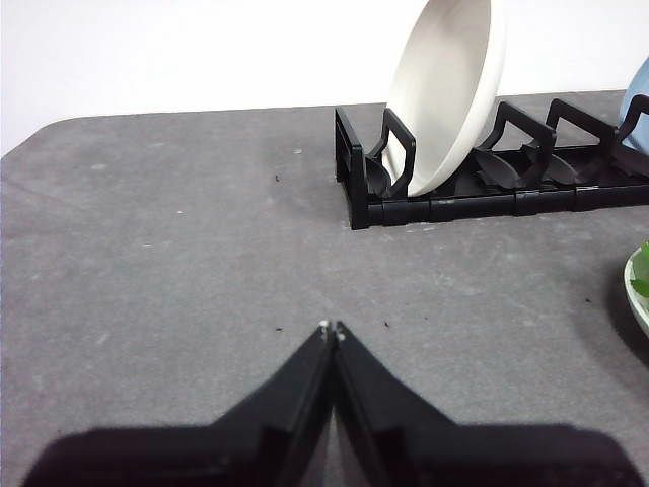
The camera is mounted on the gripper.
[request] What's the range from the camera to the spot at x=480, y=432, in meters?
[reply] 0.056 m
[request] Has the spot at x=623, y=428 got more than 0.2 m of space between it and the camera?
[reply] yep
[request] What's the camera depth reading for the spot at x=479, y=21, in meters?
[reply] 0.377 m
[request] Between the spot at x=483, y=54 and the spot at x=317, y=422, which is at greater depth?
[reply] the spot at x=483, y=54
[request] How far away does the spot at x=500, y=36 sit from the point where this was shot, in meters?
[reply] 0.328 m
